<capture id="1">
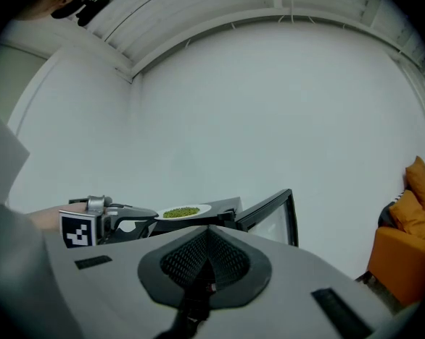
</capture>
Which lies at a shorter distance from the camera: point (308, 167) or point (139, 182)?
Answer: Point (308, 167)
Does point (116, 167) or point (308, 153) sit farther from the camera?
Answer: Point (116, 167)
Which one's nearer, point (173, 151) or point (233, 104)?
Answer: Point (233, 104)
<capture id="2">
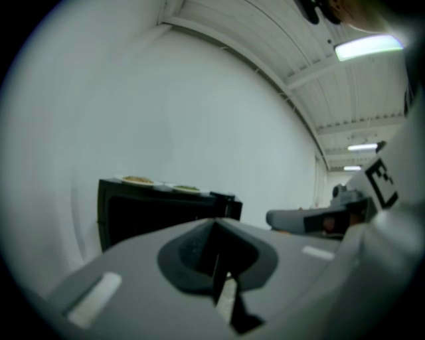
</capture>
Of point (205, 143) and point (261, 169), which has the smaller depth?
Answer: Point (205, 143)
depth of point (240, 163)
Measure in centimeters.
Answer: Roughly 80 centimetres
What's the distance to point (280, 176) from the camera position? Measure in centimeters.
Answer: Roughly 107 centimetres
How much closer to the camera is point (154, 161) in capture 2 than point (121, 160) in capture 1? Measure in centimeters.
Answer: 25 centimetres
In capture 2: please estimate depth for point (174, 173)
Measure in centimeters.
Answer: Roughly 57 centimetres
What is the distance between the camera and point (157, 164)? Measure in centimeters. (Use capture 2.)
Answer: Roughly 53 centimetres
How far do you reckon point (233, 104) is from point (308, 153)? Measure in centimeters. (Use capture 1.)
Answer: Roughly 51 centimetres
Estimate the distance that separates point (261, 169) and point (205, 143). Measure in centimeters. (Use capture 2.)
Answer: Roughly 61 centimetres
